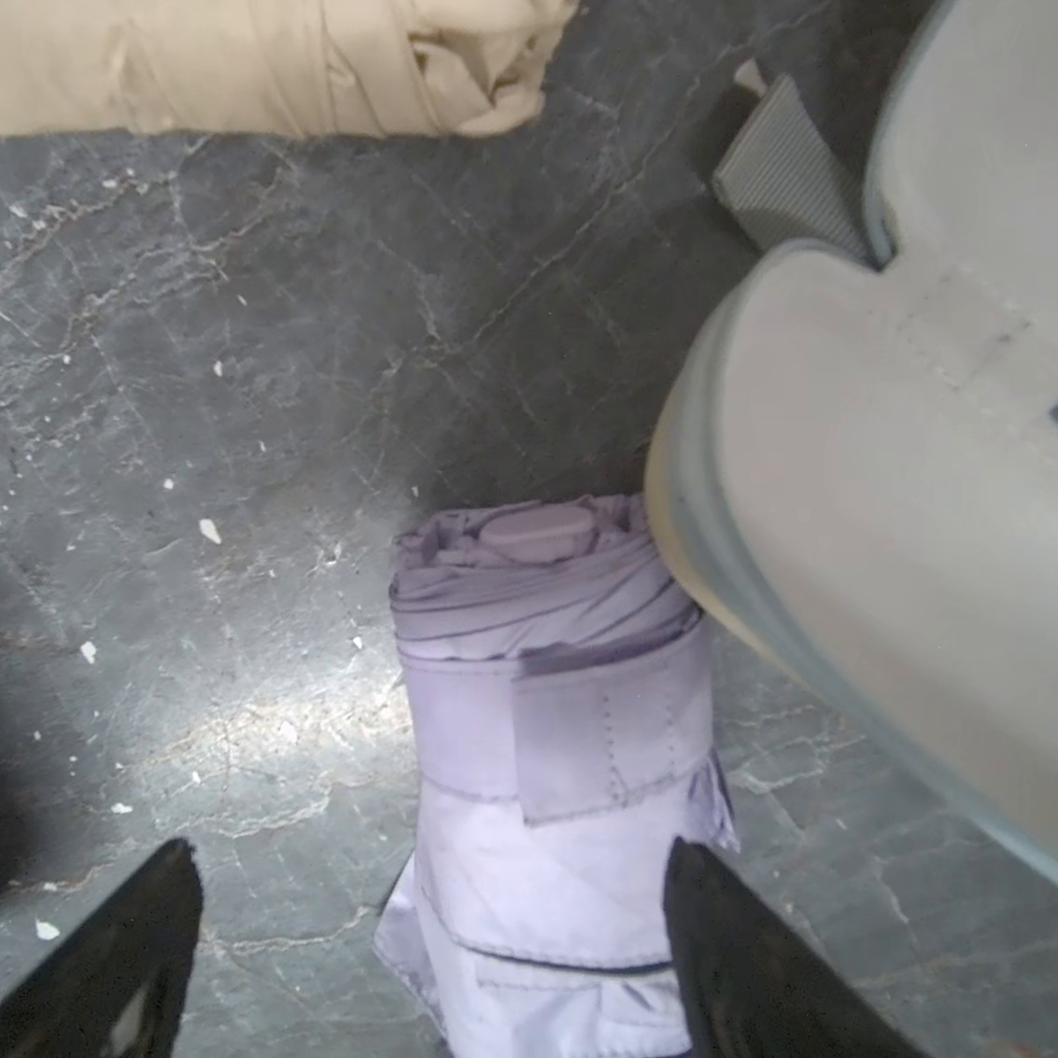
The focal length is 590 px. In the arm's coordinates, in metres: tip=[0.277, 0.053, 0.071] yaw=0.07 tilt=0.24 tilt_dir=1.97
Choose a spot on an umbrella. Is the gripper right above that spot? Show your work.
Umbrella: at (550, 712)
Spot straight below the gripper: (457, 752)
Offset right in the picture: about 0.019 m
Offset up in the picture: about 0.012 m
Picture right, in the arm's axes = (cos(yaw), sin(yaw)) = (cos(0.07), sin(0.07)) = (0.998, 0.070)
Picture up, in the arm's axes = (-sin(yaw), cos(yaw)) = (-0.070, 0.998)
Move = offset right * picture right + offset up * picture up = 0.019 * (0.998, 0.070) + 0.012 * (-0.070, 0.998) = (0.018, 0.013) m
Goal = tip + move = (0.277, 0.053) + (0.018, 0.013) = (0.295, 0.066) m
Length of the move = sqrt(0.018^2 + 0.013^2) = 0.022 m
Lined up (within 0.02 m)? 0.022 >= 0.02, so no
